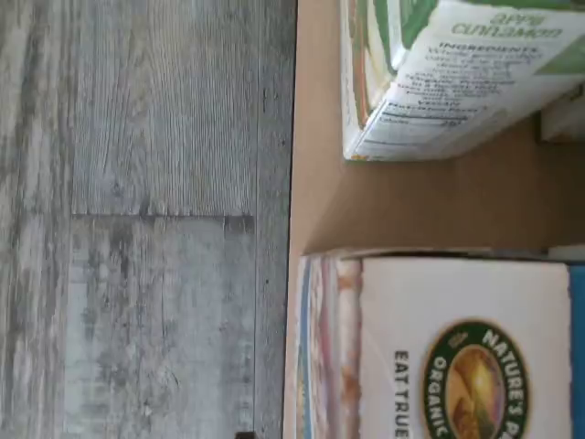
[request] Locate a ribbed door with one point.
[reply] I can't find the ribbed door in this picture.
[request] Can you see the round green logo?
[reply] Yes
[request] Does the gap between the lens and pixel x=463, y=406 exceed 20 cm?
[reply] No
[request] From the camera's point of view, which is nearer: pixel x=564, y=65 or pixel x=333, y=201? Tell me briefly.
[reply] Pixel x=564, y=65 is closer.
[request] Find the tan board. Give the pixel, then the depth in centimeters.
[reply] x=314, y=174, 31.6 cm
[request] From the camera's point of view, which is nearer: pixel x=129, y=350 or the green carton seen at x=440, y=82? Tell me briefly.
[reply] Pretty sure it's the green carton seen at x=440, y=82.
